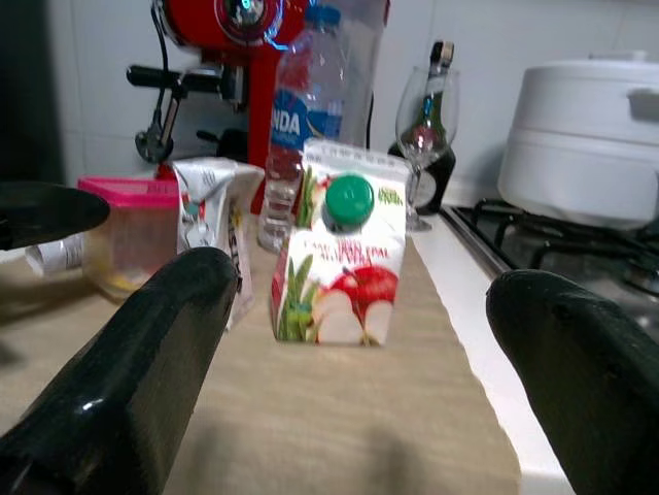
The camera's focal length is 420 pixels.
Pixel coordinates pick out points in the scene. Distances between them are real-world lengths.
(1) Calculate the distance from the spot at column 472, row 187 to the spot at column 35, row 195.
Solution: Somewhere around 64.4 cm.
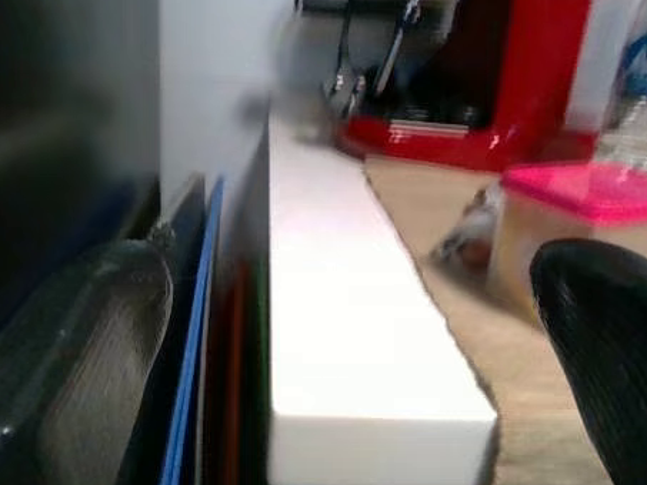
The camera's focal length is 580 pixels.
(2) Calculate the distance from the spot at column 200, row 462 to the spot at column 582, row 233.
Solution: Somewhere around 22.6 cm.
